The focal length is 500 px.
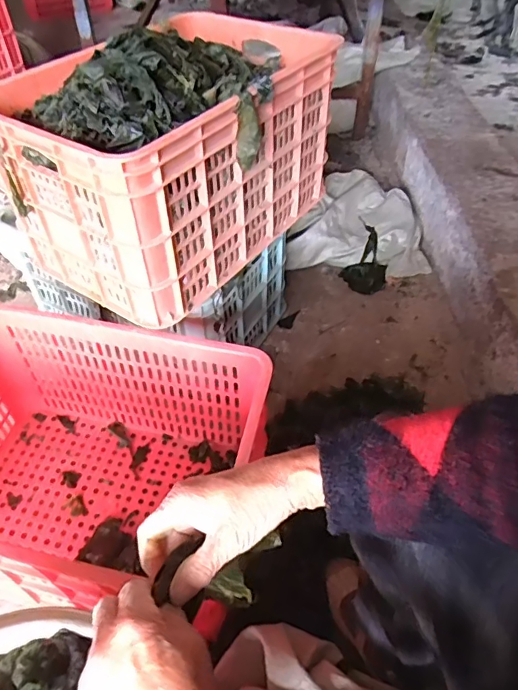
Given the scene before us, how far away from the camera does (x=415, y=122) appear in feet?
4.499

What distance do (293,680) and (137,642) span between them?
0.377m

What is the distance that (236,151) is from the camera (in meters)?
0.716

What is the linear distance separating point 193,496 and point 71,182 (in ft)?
1.500

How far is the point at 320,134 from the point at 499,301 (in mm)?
445

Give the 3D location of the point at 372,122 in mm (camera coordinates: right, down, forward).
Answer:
(395, -778, 1741)

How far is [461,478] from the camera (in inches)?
13.85

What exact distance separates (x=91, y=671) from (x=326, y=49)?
0.888 meters

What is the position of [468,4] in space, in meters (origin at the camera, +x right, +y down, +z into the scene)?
(0.949, -1.545, 2.258)

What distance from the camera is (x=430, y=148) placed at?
4.100ft

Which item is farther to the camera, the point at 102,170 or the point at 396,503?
the point at 102,170

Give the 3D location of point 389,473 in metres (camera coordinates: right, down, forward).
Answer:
(0.093, 0.092, 0.364)

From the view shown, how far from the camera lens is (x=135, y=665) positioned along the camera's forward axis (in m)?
0.293

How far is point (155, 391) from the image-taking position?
859 mm

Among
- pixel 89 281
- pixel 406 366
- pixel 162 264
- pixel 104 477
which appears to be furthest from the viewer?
pixel 406 366

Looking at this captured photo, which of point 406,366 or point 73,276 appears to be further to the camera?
point 406,366

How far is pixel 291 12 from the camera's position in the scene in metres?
2.239

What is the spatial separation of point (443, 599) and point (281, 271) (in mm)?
764

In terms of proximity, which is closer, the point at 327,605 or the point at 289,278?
the point at 327,605

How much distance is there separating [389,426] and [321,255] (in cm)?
88.0

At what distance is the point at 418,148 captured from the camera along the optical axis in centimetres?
129.6

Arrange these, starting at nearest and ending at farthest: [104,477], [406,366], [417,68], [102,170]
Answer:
1. [102,170]
2. [104,477]
3. [406,366]
4. [417,68]

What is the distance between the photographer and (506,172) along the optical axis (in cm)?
117.4
